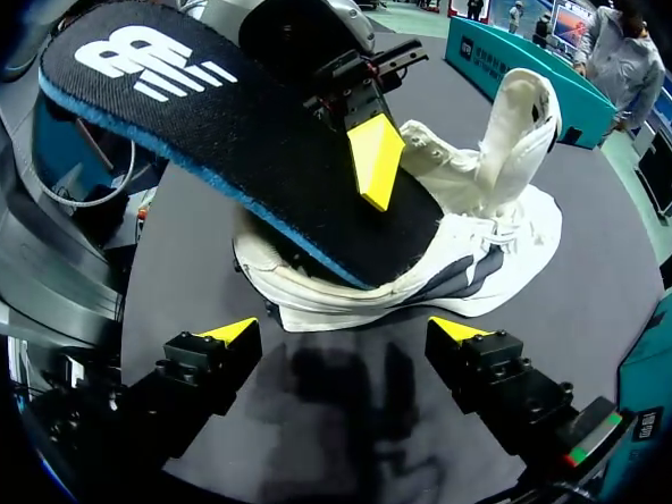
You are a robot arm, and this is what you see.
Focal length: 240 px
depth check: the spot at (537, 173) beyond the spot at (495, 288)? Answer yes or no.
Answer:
yes
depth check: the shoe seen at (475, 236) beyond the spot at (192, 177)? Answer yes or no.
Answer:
no
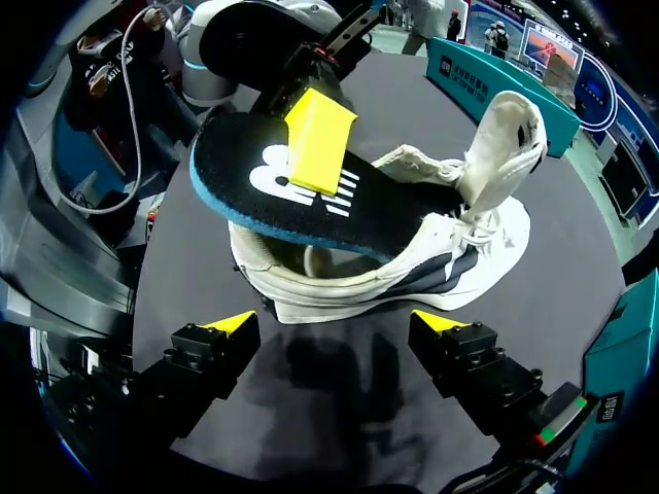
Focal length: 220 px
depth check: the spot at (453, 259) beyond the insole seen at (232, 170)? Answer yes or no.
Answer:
yes
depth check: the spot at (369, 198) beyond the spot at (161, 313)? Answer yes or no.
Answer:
no
